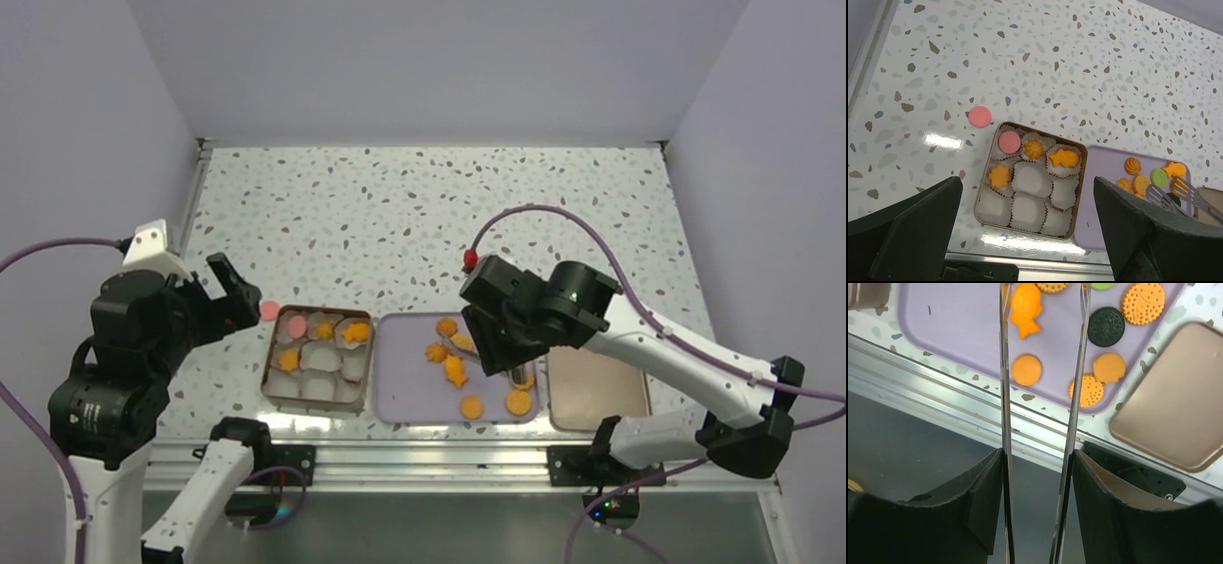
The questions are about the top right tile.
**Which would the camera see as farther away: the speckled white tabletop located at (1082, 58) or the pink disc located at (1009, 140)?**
the speckled white tabletop

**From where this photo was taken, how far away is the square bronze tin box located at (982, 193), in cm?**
around 42.5 cm

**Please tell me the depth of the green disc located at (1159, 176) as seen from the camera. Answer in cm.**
around 54.5 cm

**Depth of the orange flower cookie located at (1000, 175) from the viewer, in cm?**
around 43.3 cm

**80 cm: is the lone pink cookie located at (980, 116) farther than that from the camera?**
nope

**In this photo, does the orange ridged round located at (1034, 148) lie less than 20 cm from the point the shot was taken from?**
nope

